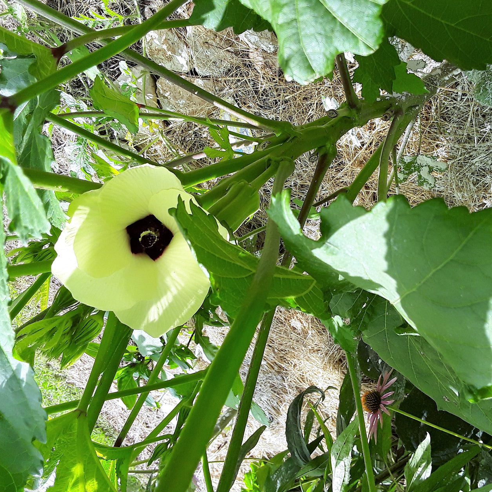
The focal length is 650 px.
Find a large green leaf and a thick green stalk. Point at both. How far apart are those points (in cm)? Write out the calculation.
Large green leaf: pixel (31, 128), depth ≈ 36.1 cm
Thick green stalk: pixel (133, 391), depth ≈ 39.8 cm
Difference in the image plane ≈ 16.2 cm
Depth difference = 39.8 - 36.1 = 3.7 cm
Straight-line distance = √(difference in the image plane² + depth difference²) = √(16.2² + 3.7²) = 16.6 cm
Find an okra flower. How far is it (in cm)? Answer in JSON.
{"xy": [132, 251], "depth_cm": 33.2}
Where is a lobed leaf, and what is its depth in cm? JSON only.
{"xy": [241, 268], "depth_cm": 29.1}
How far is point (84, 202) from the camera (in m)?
0.302
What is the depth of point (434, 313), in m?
0.263
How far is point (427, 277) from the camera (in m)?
0.260
